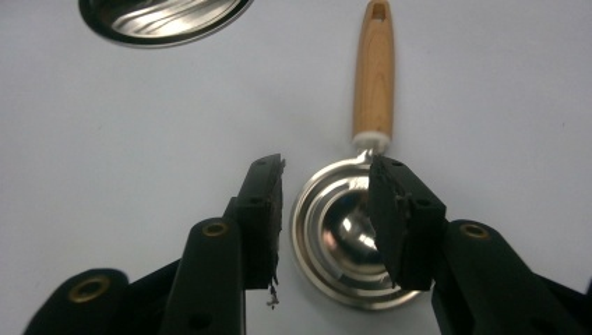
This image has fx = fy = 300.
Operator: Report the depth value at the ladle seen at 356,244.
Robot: 14.3 cm.
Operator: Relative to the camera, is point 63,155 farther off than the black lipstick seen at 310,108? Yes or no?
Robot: I don't see any black lipstick in this image.
